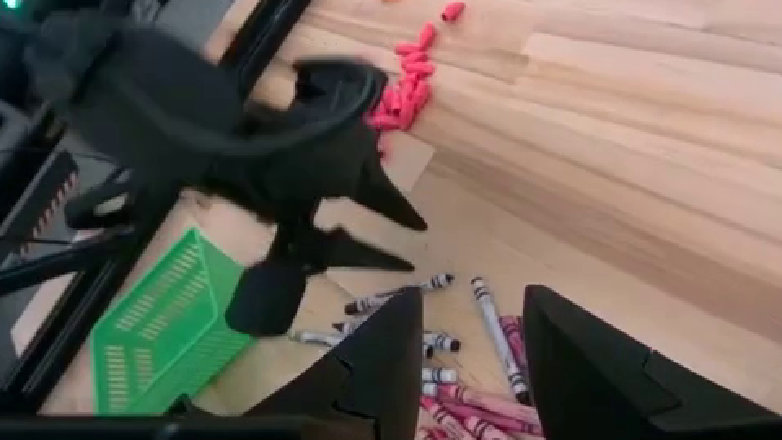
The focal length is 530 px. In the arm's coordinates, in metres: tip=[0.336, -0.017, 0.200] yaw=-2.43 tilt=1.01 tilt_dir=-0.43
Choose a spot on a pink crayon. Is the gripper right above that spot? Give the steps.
Pink crayon: pixel (499, 404)
Where the gripper would land: (683, 424)
Offset right in the picture: about -0.093 m
Offset up in the picture: about 0.017 m
Picture right, in the arm's axes = (cos(yaw), sin(yaw)) = (cos(-2.43), sin(-2.43)) = (-0.757, -0.653)
Picture up, in the arm's axes = (-sin(yaw), cos(yaw)) = (0.653, -0.757)
Move = offset right * picture right + offset up * picture up = -0.093 * (-0.757, -0.653) + 0.017 * (0.653, -0.757) = (0.082, 0.048) m
Goal = tip + move = (0.336, -0.017) + (0.082, 0.048) = (0.418, 0.031) m
Length of the move = sqrt(0.082^2 + 0.048^2) = 0.095 m
Lined up (within 0.02 m)? 0.095 >= 0.02, so no
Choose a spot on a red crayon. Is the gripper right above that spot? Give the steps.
Red crayon: pixel (461, 411)
Where the gripper would land: (683, 424)
Offset right in the picture: about -0.120 m
Offset up in the picture: about 0.016 m
Picture right, in the arm's axes = (cos(yaw), sin(yaw)) = (cos(-2.43), sin(-2.43)) = (-0.757, -0.653)
Picture up, in the arm's axes = (-sin(yaw), cos(yaw)) = (0.653, -0.757)
Move = offset right * picture right + offset up * picture up = -0.120 * (-0.757, -0.653) + 0.016 * (0.653, -0.757) = (0.101, 0.066) m
Goal = tip + move = (0.336, -0.017) + (0.101, 0.066) = (0.437, 0.049) m
Length of the move = sqrt(0.101^2 + 0.066^2) = 0.121 m
Lined up (within 0.02 m)? 0.121 >= 0.02, so no
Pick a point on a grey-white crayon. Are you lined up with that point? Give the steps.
Grey-white crayon: pixel (484, 299)
Where the gripper would land: (683, 424)
Offset right in the picture: about -0.101 m
Offset up in the picture: about 0.085 m
Picture right, in the arm's axes = (cos(yaw), sin(yaw)) = (cos(-2.43), sin(-2.43)) = (-0.757, -0.653)
Picture up, in the arm's axes = (-sin(yaw), cos(yaw)) = (0.653, -0.757)
Move = offset right * picture right + offset up * picture up = -0.101 * (-0.757, -0.653) + 0.085 * (0.653, -0.757) = (0.132, 0.002) m
Goal = tip + move = (0.336, -0.017) + (0.132, 0.002) = (0.468, -0.015) m
Length of the move = sqrt(0.132^2 + 0.002^2) = 0.132 m
Lined up (within 0.02 m)? 0.132 >= 0.02, so no
